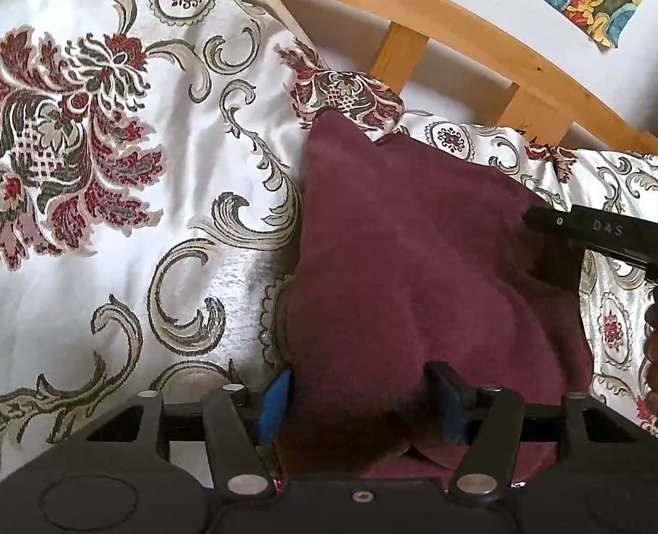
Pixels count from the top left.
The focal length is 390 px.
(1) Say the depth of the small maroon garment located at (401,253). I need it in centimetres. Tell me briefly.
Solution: Somewhere near 18 cm.
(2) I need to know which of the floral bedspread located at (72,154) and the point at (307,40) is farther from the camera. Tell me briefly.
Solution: The point at (307,40) is deeper.
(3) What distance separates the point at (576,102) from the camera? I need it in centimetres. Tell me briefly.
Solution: The depth is 44 cm.
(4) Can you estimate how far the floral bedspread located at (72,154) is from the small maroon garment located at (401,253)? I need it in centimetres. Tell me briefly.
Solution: Roughly 19 cm in a straight line.
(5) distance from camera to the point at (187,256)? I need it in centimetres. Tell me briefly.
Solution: 21 cm or so.
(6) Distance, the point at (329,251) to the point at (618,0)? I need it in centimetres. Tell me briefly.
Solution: My estimate is 64 cm.
